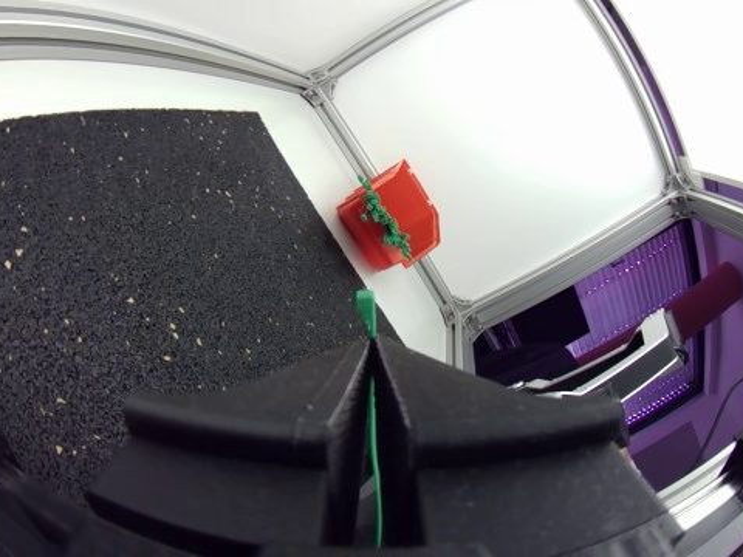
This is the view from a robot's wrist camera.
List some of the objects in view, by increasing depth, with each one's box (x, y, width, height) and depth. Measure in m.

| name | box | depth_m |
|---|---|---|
| green artificial vine | [359, 176, 53, 84] | 0.466 |
| red plastic container | [337, 161, 103, 110] | 0.728 |

